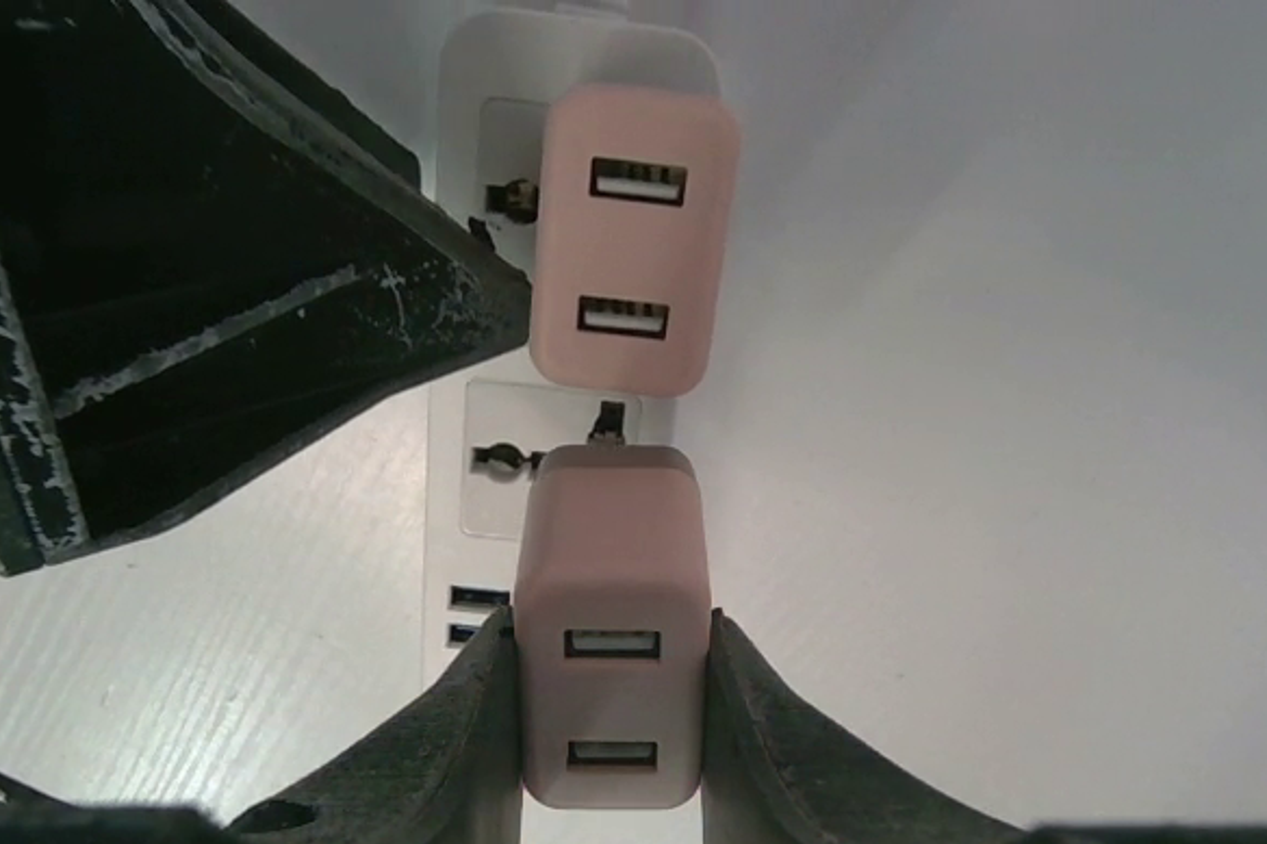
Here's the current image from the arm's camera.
The camera sees the small pink charger block at a depth of five inches.
The overall length of the small pink charger block works out to two inches.
To grasp the small pink charger block, the gripper must open about one inch.
